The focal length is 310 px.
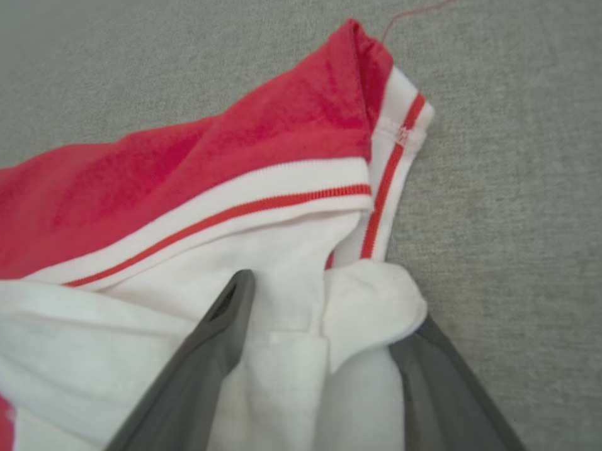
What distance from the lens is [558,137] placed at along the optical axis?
0.087 meters

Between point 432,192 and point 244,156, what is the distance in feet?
0.202

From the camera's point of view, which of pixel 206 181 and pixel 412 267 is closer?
pixel 412 267

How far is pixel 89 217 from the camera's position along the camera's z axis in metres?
0.130

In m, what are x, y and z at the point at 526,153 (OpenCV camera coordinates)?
(0.067, -0.021, 0.088)

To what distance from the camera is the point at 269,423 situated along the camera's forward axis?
3.18 inches

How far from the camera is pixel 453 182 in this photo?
0.093 m

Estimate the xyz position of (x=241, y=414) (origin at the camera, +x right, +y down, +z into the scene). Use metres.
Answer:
(-0.016, 0.051, 0.084)

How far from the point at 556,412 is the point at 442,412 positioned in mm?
34

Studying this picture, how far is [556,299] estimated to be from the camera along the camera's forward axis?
0.075 metres

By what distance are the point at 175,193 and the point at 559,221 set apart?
0.122 metres

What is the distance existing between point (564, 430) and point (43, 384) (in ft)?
0.477

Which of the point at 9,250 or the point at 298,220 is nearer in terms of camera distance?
the point at 298,220

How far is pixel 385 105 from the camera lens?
96 mm

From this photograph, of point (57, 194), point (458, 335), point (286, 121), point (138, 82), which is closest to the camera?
point (458, 335)

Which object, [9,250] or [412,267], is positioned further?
[9,250]

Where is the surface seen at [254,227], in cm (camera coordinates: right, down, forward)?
(-1.5, 0.1, 10.0)

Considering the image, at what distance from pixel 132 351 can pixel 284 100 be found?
9.2cm

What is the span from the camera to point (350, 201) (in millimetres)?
91

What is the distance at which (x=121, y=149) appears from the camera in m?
0.127

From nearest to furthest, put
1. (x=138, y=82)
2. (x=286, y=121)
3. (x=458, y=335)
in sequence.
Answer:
(x=458, y=335) → (x=286, y=121) → (x=138, y=82)

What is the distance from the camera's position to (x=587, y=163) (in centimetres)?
8.2

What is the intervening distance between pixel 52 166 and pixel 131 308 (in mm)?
89
